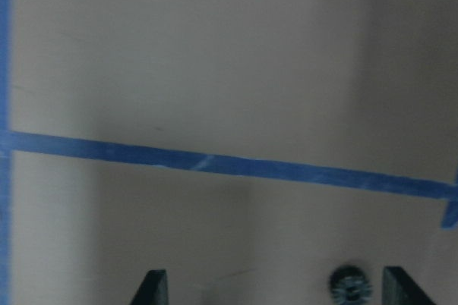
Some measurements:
Measure the sideways offset of the small black toothed bearing gear from the jaws. Reply in plain English. Measured sideways from the fingers, the position of the small black toothed bearing gear is 4.7 centimetres right.
Along the gripper's own up/down axis, how far is the small black toothed bearing gear from the gripper's pointing line? Reply in plain English. In the gripper frame, the vertical correction needed to align with the small black toothed bearing gear is 2.5 centimetres down.
How far ahead of the fingertips is the small black toothed bearing gear, measured along the gripper's pointing direction? Reply in plain English. Projected onto the approach axis, the distance from the fingertips to the small black toothed bearing gear comes to 3.7 centimetres.
